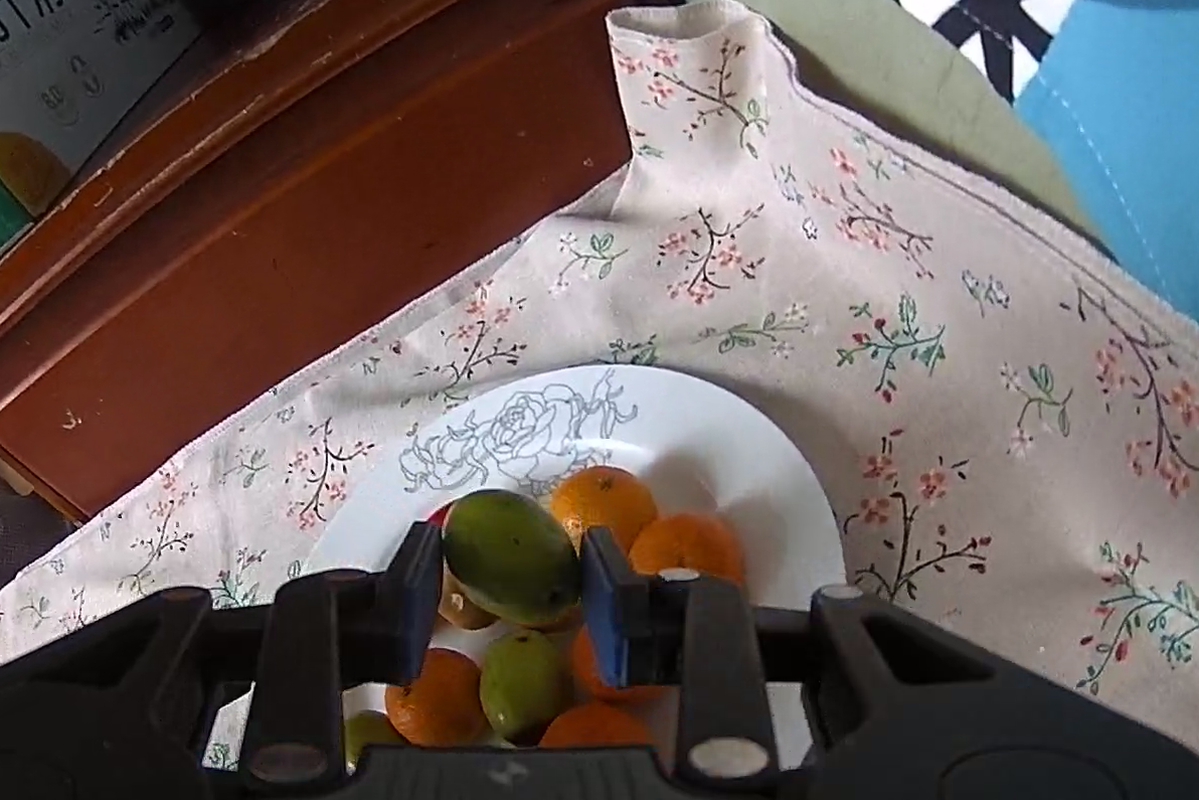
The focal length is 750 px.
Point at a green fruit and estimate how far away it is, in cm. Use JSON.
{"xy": [508, 549], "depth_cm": 13.8}
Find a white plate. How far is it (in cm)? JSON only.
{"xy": [704, 450], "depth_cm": 24.2}
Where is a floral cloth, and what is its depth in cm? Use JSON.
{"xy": [1045, 463], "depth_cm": 17.6}
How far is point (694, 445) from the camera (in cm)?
24.6
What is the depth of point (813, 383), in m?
0.242
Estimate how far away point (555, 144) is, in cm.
34.2
